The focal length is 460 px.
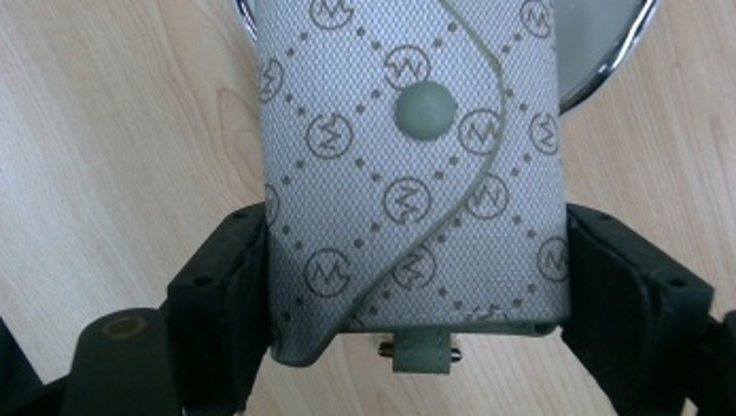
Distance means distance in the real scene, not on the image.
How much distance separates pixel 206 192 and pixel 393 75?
0.501ft

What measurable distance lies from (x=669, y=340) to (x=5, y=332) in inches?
10.49

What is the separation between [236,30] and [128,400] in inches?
7.25

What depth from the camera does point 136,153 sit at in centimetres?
20.5

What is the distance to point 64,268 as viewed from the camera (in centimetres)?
20.6

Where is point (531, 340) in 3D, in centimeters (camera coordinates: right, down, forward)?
(8.5, 6.9, 23.9)

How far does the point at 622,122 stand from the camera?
234 millimetres

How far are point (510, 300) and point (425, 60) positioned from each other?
0.146 ft

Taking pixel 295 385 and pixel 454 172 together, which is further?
pixel 295 385

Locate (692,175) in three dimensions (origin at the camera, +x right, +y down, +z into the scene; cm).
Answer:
(17.4, -1.8, 24.2)

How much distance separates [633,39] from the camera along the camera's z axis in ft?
0.39

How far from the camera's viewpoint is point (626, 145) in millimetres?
235

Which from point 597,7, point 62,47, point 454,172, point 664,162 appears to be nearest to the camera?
point 454,172

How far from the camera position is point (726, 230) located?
0.812 feet

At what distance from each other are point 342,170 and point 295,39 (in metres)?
0.03

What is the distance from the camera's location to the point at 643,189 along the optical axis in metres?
0.24

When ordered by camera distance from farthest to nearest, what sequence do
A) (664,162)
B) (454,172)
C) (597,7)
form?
(664,162) → (597,7) → (454,172)

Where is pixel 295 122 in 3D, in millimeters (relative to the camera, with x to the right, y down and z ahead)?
(-13, -15, 82)

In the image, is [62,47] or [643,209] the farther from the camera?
[643,209]

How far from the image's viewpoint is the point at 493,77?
0.08 meters

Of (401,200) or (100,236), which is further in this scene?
(100,236)

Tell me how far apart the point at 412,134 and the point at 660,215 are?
0.22 m

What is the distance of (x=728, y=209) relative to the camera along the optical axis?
9.71 inches
